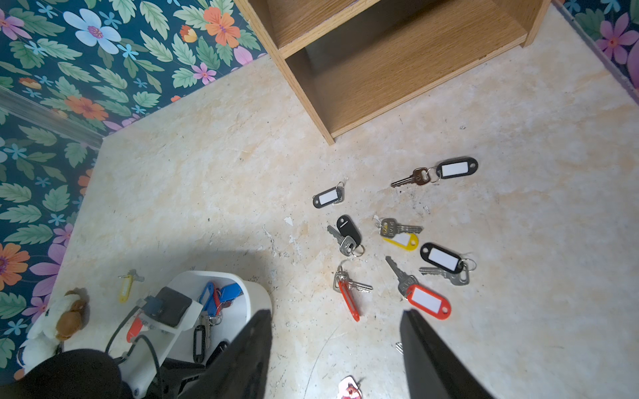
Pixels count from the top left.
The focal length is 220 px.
The lateral correction needed for the black tag located at 347,227 is to the right.
Horizontally, the key located at 391,227 is offset from the gripper to the right.
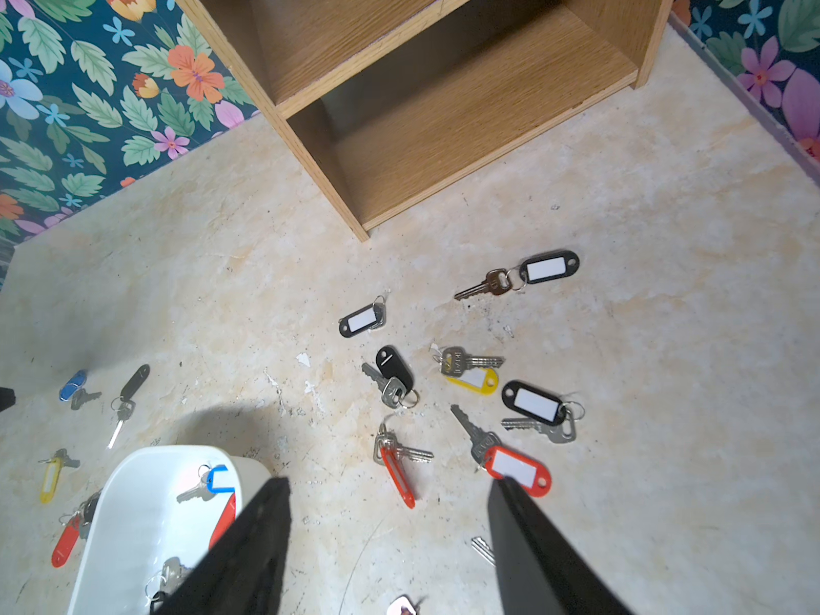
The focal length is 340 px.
The lateral correction needed for the red tag located at 502,462 is to the right.
Horizontally, the black tag located at 533,402 is offset from the gripper to the right.
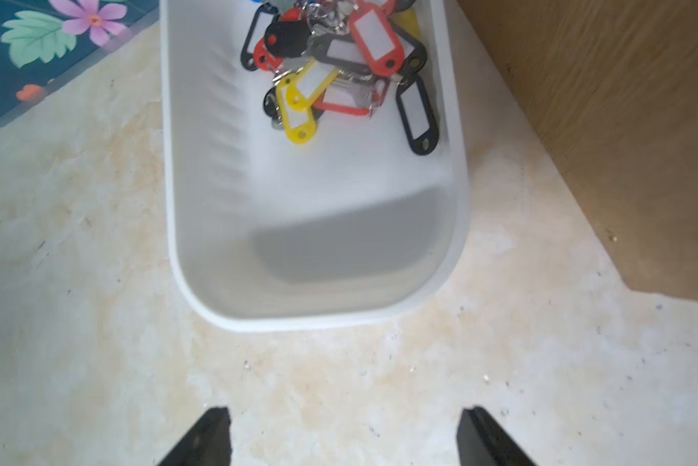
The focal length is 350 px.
The lateral correction needed for the red-tagged key located at 379,43 is to the right.
Horizontally, the black tag located at 285,37 is offset from the gripper to the left.
